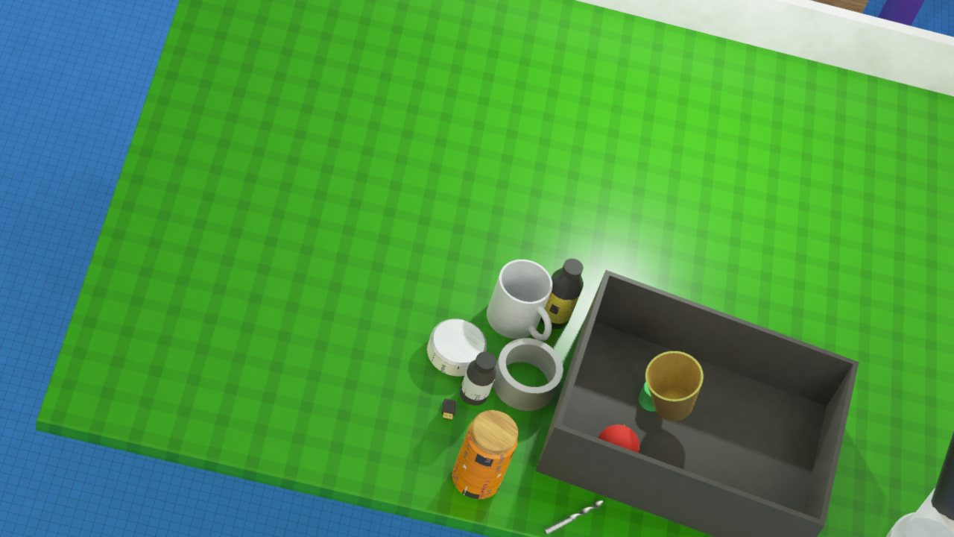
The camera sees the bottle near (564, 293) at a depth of 9.8 ft.
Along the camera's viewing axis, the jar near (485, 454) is 9.1 ft out.
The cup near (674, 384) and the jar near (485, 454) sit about 1.2 ft from each other.
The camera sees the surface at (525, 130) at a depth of 10.8 ft.
